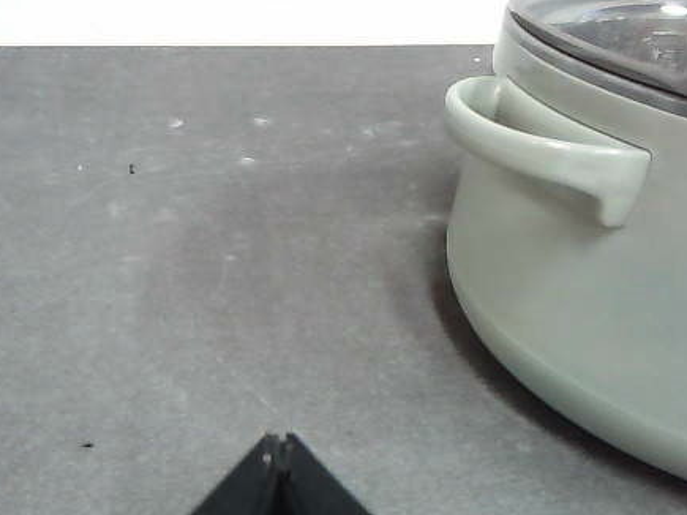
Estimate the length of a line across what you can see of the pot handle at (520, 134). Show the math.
True size ~ 6.6 cm
Endpoints: (445, 96), (636, 194)
Size in the image = sqrt((636 - 445)**2 + (194 - 96)**2) = 215 px
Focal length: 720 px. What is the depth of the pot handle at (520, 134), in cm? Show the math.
Distance = focal length * true size / size in the image = 720 * 6.6 / 215 = 22.1 cm
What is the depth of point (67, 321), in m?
0.332
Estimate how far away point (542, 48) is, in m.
0.235
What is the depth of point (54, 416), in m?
0.283
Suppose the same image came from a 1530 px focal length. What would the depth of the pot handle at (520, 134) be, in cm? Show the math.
Distance = focal length * true size / size in the image = 1530 * 6.6 / 215 = 47.0 cm
